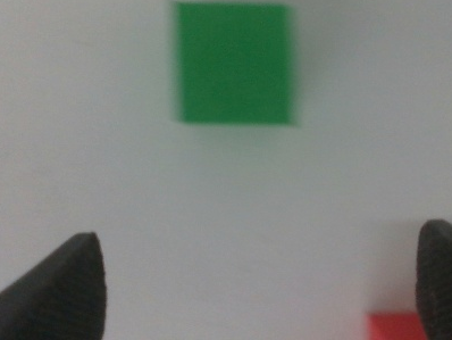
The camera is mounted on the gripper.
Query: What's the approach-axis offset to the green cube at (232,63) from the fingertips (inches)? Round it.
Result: 4 in
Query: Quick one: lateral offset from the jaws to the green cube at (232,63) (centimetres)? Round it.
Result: left 1 cm
